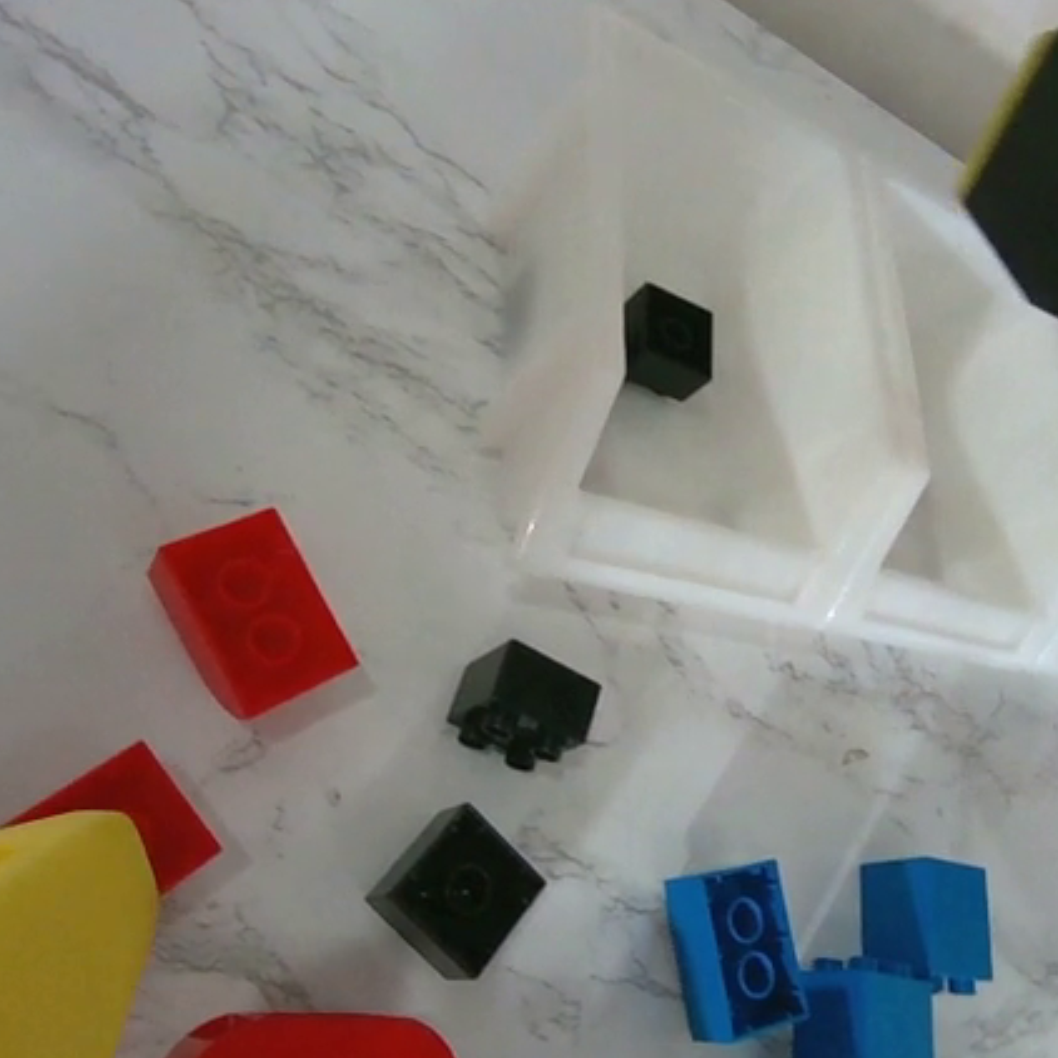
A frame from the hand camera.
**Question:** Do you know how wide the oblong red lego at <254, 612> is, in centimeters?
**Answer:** Around 3.6cm, I'd say.

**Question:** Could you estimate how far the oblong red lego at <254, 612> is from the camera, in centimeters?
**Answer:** Looks like 24.7cm.

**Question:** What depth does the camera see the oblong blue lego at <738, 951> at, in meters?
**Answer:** Roughly 0.299m from the viewpoint.

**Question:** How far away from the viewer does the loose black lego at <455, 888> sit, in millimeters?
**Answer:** Somewhere near 253mm.

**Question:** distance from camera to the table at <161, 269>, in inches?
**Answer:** I'd estimate 11.3in.

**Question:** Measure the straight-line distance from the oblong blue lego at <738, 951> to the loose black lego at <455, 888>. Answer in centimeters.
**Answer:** Approximately 9.7cm.

